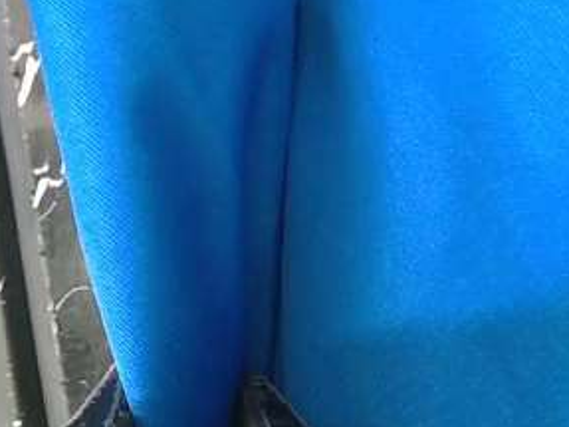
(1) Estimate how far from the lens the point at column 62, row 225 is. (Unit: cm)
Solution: about 22.7 centimetres
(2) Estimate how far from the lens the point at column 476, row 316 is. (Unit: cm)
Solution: about 10.9 centimetres
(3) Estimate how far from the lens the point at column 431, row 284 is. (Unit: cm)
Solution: about 11.5 centimetres
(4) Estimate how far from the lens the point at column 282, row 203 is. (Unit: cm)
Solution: about 13.9 centimetres
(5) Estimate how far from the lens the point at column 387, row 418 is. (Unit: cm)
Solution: about 12.1 centimetres
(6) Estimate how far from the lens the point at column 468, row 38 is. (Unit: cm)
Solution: about 11.0 centimetres
